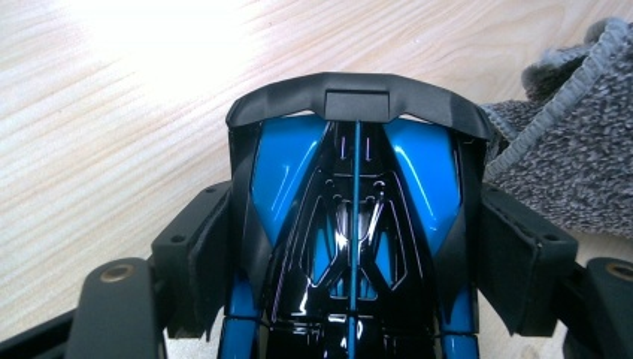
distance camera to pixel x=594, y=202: 11.4 centimetres.
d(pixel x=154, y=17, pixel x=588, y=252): 24.4 centimetres.
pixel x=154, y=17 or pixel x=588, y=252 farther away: Pixel x=154, y=17.
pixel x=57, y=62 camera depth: 16.5 centimetres.
